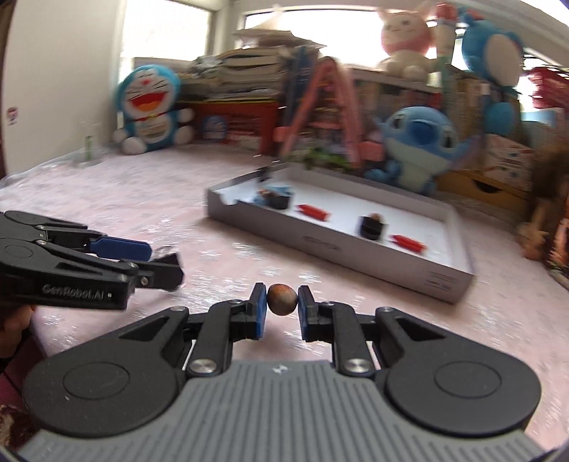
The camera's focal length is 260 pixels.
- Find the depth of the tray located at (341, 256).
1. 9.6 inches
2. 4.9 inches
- 1
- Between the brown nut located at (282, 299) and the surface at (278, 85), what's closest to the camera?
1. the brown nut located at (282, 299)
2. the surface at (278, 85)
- 1
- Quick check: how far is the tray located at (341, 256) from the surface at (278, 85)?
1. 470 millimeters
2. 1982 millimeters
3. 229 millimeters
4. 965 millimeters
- 1
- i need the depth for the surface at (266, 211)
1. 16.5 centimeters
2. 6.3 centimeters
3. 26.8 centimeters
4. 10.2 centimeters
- 3
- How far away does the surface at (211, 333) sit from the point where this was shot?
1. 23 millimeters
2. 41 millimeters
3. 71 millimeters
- 3
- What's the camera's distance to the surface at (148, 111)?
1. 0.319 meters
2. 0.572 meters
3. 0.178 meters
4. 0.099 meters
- 2
